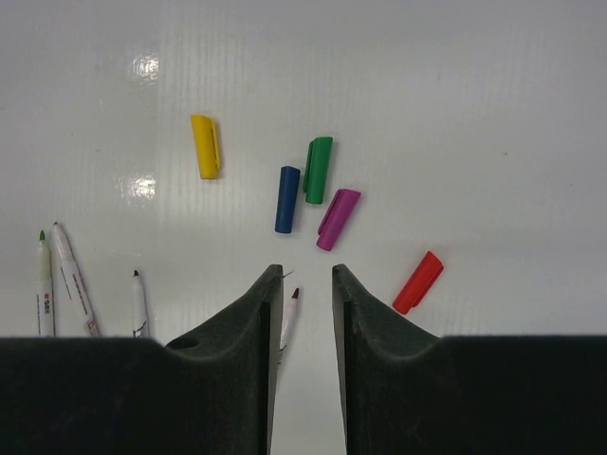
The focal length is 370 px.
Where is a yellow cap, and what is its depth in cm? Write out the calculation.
Position in the image: (203, 125)
Opposite edges: (202, 116), (212, 178)
Apparent size = √((212 − 202)² + (178 − 116)²) = 63 px
True size ≈ 4.0 cm
Distance from the camera = focal length × true size / apparent size = 370 × 4.0 / 63 = 23.5 cm
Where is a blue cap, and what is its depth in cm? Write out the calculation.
Position in the image: (289, 174)
Opposite edges: (283, 232), (291, 167)
Apparent size = √((291 − 283)² + (232 − 167)²) = 65 px
True size ≈ 4.1 cm
Distance from the camera = focal length × true size / apparent size = 370 × 4.1 / 65 = 23.3 cm
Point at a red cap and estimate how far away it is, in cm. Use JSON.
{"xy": [429, 270], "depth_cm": 22.4}
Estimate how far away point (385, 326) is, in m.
0.084
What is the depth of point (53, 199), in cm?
27.2
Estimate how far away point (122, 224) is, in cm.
26.4
